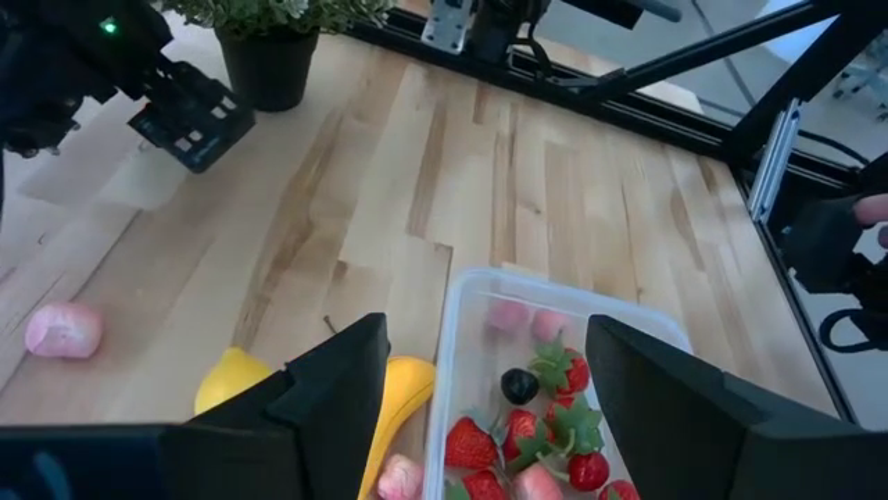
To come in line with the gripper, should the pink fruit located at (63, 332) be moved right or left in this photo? Right
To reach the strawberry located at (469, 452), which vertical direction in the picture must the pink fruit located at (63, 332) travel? Down
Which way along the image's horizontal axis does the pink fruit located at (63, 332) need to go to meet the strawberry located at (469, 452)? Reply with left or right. Right
